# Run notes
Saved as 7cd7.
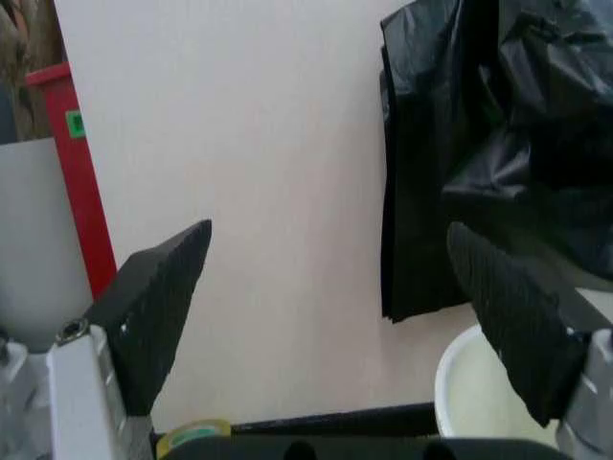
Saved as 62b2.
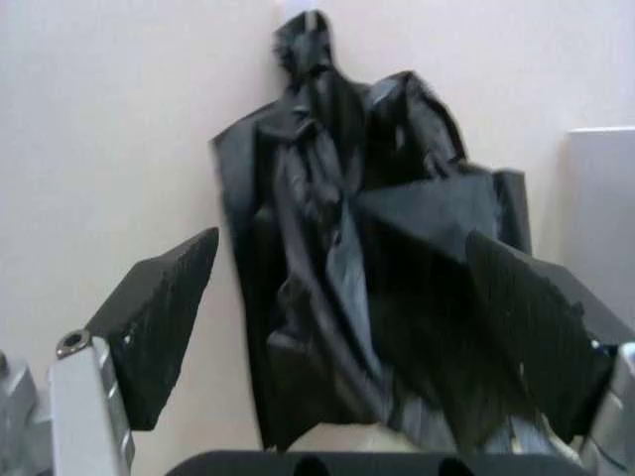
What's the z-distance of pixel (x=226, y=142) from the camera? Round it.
36cm
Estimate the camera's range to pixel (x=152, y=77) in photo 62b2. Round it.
38cm
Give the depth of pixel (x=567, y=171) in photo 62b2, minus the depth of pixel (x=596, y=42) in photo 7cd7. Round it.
33cm
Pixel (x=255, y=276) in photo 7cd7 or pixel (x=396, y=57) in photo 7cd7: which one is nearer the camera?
Pixel (x=396, y=57) in photo 7cd7
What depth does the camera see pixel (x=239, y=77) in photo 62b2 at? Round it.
42cm
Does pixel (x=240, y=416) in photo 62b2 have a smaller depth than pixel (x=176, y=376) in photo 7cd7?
Yes
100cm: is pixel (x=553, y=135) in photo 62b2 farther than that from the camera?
No
